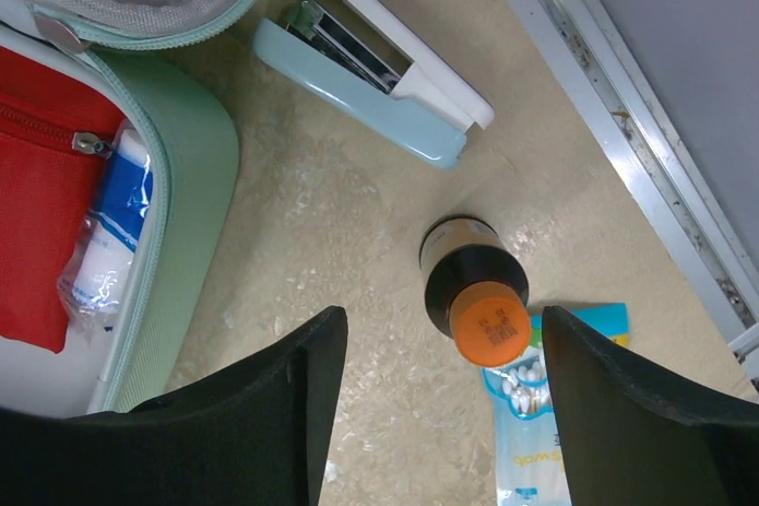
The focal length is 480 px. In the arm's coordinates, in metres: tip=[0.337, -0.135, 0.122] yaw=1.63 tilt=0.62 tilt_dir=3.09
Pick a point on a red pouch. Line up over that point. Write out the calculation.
Red pouch: at (39, 107)
Spot straight below the gripper: (436, 270)
Offset right in the picture: about -0.158 m
Offset up in the picture: about 0.064 m
Picture right, in the arm's axes = (cos(yaw), sin(yaw)) = (cos(1.63), sin(1.63)) = (-0.059, 0.998)
Picture up, in the arm's axes = (-sin(yaw), cos(yaw)) = (-0.998, -0.059)
Move = offset right * picture right + offset up * picture up = -0.158 * (-0.059, 0.998) + 0.064 * (-0.998, -0.059) = (-0.055, -0.161) m
Goal = tip + move = (0.337, -0.135) + (-0.055, -0.161) = (0.282, -0.296) m
Length of the move = sqrt((-0.055)^2 + (-0.161)^2) = 0.170 m
Lined up before the move (within 0.02 m)? 0.170 >= 0.02, so no
